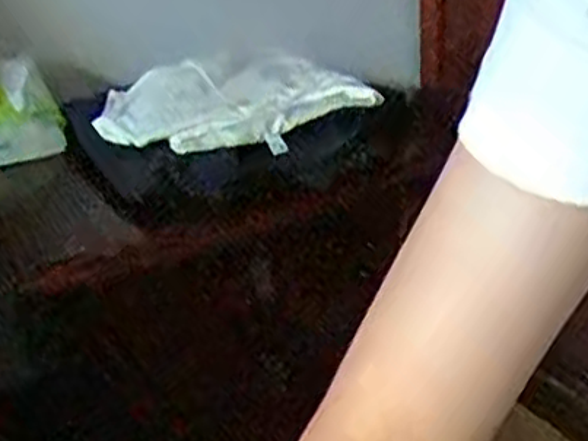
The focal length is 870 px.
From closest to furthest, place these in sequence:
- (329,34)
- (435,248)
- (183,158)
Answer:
(435,248), (183,158), (329,34)

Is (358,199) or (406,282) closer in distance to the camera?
(406,282)

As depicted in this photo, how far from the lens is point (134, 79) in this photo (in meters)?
1.050

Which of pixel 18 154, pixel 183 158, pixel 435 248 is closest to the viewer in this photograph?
pixel 435 248

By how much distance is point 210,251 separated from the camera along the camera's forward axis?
0.881m

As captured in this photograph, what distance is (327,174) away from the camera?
3.139 ft

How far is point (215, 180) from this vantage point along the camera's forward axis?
2.893 feet

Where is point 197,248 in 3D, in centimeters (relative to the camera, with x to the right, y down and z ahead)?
(-9.6, 2.8, 87.2)

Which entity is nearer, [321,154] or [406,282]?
[406,282]

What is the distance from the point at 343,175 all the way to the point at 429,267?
65.2 centimetres

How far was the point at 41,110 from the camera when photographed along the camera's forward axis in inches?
40.80

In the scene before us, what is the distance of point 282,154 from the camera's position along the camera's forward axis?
36.22 inches

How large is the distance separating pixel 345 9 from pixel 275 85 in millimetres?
383

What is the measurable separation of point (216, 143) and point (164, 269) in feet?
0.465

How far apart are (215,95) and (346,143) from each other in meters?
0.170

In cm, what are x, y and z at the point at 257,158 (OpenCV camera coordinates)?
(-3.8, -6.4, 90.4)

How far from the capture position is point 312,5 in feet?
4.575

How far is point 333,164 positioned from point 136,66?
28.8cm

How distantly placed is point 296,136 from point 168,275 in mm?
205

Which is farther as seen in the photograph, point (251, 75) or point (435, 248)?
point (251, 75)

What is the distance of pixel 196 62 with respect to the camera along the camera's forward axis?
106.1cm

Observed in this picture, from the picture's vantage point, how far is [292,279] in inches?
37.62

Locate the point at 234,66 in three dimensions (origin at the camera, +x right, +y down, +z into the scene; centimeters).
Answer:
(-7.3, -18.7, 106.4)
